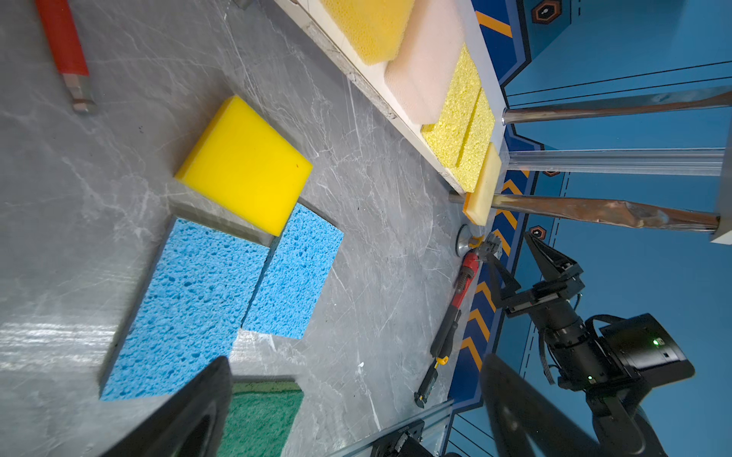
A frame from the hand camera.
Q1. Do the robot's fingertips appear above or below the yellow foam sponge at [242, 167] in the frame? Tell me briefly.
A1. In the frame, the robot's fingertips are below the yellow foam sponge at [242, 167].

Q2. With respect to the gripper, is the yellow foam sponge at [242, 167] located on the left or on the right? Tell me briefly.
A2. I'm going with left.

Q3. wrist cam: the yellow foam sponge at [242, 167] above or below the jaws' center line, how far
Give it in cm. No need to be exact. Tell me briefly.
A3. Shift 4 centimeters up to line up.

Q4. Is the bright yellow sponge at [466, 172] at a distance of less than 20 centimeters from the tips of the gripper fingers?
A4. No

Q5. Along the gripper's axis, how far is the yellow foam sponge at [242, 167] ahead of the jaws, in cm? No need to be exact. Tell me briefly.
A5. Around 13 centimeters to go.

